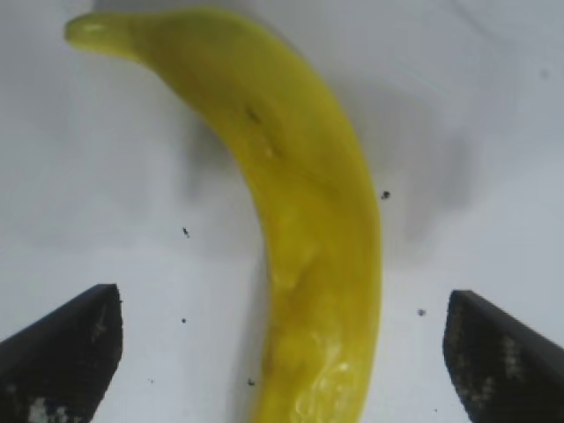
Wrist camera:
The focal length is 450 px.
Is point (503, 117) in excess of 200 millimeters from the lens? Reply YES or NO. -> NO
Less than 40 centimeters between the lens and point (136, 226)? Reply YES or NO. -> YES
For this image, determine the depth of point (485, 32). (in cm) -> about 15.9 centimeters
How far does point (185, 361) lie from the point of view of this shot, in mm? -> about 171 millimeters
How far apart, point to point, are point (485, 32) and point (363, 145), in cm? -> about 5.7 centimeters
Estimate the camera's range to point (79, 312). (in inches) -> about 3.9 inches
